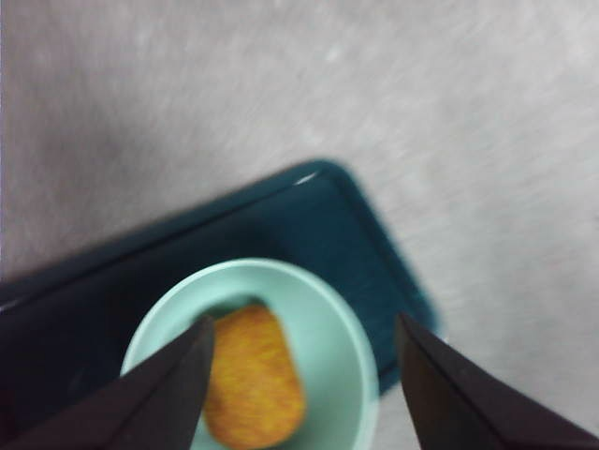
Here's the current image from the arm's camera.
From the end effector fingertips to the bowl at x=349, y=331 it is 0.115m.
The forward offset of the yellowish fruit at x=253, y=375 from the gripper's fingertips along the gripper's pointing direction is 0.073m.
The TCP must translate sideways to align with the plate at x=355, y=225, by 0.035m to the right.
Aiming the tool tip at the yellowish fruit at x=253, y=375 without moving forward requires 0.028m to the left and 0.078m down.
